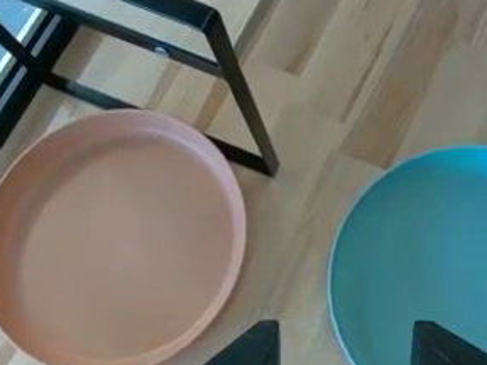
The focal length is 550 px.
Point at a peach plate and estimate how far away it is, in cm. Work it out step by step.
Location: (110, 242)
Edges: (61, 128), (163, 360)
Apparent size = √((163 - 61)² + (360 - 128)²) = 253 px
Actual size ≈ 18.3 cm
Depth = focal length × actual size / apparent size = 550 × 18.3 / 253 = 39.8 cm
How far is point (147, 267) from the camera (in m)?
0.379
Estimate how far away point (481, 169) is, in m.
0.371
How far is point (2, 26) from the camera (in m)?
0.370
